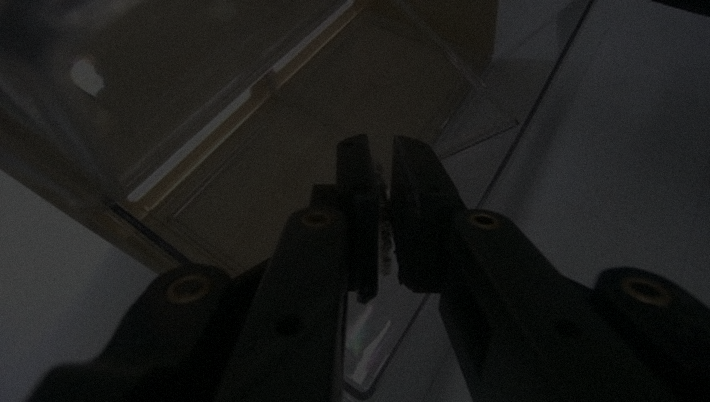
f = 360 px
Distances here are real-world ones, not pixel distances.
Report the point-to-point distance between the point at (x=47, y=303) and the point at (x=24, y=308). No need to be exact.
1 centimetre

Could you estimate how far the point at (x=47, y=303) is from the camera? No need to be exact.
20 centimetres

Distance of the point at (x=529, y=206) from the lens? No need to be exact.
23 centimetres

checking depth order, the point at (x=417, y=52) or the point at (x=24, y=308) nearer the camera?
The point at (x=24, y=308)

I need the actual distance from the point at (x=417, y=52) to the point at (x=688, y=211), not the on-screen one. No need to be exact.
21 centimetres

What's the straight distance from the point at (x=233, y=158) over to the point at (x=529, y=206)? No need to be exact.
19 centimetres

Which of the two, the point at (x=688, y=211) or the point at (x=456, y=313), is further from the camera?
The point at (x=688, y=211)

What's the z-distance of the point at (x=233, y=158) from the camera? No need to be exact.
24 centimetres

